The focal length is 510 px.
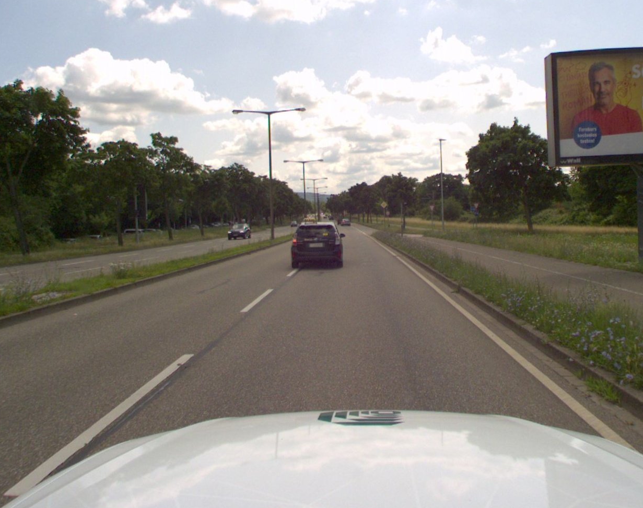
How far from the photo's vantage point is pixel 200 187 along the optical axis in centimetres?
6424

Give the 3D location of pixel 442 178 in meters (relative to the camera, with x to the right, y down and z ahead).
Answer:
(10.85, -6.61, 44.10)

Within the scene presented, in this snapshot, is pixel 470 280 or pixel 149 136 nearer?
pixel 470 280

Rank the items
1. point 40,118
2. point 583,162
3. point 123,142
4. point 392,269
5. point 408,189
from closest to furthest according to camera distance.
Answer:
point 583,162 → point 392,269 → point 40,118 → point 123,142 → point 408,189

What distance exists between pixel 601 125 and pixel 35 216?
4281 cm

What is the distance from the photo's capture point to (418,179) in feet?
228

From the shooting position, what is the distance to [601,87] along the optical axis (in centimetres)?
1204

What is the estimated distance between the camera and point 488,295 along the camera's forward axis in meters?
8.74

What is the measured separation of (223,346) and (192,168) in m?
50.4

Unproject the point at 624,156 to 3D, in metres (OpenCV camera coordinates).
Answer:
(7.54, -2.38, 11.96)

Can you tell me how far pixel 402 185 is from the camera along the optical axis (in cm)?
6933

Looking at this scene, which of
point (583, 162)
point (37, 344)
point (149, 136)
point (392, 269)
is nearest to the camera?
point (37, 344)

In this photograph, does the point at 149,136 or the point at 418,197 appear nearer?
the point at 149,136

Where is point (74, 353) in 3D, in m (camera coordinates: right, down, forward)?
(-2.95, 1.16, 6.42)

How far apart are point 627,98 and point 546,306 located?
8.48 m

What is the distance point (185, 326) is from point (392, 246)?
74.7 feet

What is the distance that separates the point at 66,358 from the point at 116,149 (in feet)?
126

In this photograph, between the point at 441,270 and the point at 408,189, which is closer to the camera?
the point at 441,270

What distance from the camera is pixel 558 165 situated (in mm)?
12503

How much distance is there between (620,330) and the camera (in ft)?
16.1

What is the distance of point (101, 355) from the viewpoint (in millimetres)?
6258

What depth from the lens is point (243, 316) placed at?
860 cm

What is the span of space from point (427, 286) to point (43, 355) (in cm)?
799
